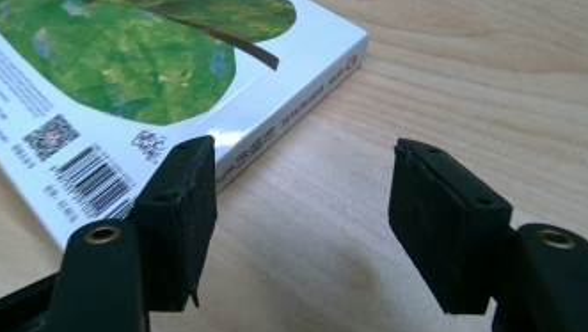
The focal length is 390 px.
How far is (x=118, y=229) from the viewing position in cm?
6.7

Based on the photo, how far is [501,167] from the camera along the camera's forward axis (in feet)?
0.46

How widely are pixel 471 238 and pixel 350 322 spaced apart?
56 millimetres

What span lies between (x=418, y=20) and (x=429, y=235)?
0.13 metres

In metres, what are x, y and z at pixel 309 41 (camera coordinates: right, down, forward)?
(0.006, -0.047, 0.146)

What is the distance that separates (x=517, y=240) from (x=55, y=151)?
12.1 centimetres

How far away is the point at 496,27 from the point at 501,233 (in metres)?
0.14

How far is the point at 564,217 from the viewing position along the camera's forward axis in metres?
0.13

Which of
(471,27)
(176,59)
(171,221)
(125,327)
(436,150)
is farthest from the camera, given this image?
(471,27)

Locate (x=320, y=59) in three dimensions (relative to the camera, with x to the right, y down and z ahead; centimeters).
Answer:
(0.9, -3.9, 13.9)

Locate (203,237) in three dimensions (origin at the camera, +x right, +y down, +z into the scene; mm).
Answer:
(-20, 15, 83)

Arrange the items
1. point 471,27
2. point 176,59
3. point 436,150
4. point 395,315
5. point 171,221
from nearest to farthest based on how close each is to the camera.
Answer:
point 171,221 < point 436,150 < point 395,315 < point 176,59 < point 471,27

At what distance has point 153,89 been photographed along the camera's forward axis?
12.8cm

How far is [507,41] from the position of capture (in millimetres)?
172

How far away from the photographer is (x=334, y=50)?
5.60 inches

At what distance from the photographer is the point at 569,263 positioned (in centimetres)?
6.3

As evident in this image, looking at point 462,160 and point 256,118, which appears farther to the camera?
point 462,160

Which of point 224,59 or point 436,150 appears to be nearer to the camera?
point 436,150

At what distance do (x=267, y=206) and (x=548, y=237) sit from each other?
0.266 feet

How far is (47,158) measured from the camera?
0.11 m

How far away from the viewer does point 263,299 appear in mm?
116

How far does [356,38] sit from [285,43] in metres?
0.03

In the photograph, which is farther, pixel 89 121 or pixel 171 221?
pixel 89 121
